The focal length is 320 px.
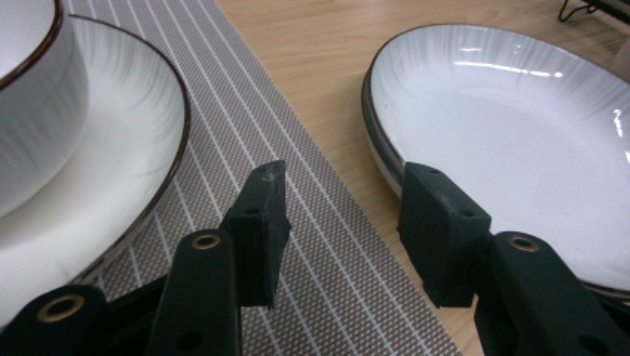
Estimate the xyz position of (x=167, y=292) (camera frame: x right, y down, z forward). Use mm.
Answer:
(-26, 20, 55)

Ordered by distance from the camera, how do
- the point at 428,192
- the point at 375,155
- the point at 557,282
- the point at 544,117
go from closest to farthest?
the point at 557,282, the point at 428,192, the point at 375,155, the point at 544,117

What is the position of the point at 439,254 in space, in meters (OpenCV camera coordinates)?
(0.030, 0.019, 0.079)

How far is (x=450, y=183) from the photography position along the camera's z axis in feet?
0.29

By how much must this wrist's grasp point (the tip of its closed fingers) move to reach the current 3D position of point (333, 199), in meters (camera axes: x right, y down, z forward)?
(0.000, 0.003, 0.049)

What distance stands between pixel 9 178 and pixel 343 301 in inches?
4.76

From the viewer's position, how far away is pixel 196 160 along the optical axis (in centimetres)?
16.5

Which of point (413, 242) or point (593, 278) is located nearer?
point (413, 242)

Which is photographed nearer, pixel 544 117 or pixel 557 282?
pixel 557 282

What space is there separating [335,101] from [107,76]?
13.1cm

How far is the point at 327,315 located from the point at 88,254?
95 millimetres

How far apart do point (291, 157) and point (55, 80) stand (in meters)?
0.10

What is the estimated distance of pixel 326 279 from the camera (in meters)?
0.14

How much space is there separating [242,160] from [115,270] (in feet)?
0.25

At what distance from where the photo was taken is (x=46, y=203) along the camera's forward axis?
5.50 inches

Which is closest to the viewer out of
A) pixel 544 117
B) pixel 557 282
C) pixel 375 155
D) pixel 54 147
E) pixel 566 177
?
pixel 557 282

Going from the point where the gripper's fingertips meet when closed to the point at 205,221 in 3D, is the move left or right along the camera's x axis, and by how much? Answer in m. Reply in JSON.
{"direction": "left", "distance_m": 0.059}

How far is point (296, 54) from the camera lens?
236 mm

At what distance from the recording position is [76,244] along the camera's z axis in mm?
125

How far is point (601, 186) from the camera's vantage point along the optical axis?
0.18 m

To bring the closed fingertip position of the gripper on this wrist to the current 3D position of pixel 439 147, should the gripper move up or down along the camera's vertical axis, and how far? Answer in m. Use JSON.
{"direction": "up", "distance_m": 0.025}

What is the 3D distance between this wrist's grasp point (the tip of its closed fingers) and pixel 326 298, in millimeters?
46

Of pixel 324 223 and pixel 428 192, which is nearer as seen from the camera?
pixel 428 192

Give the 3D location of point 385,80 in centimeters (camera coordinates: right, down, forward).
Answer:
(3.9, -5.5, 17.9)

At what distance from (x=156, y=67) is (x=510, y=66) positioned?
0.22 metres

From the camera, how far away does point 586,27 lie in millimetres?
336

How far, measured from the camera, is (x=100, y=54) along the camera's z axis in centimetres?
17.3
